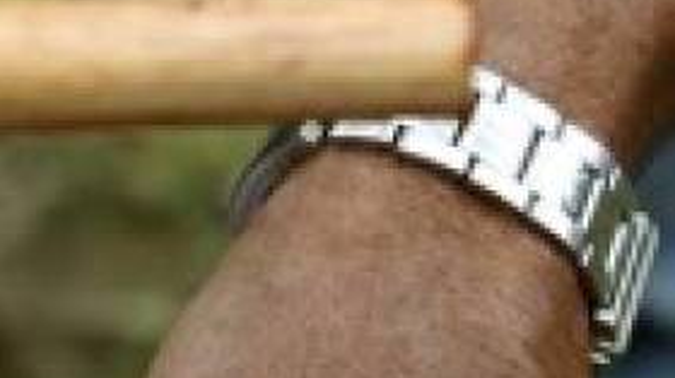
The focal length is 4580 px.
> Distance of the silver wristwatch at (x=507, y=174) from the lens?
81.7 centimeters
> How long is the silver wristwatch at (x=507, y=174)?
7.0 centimeters
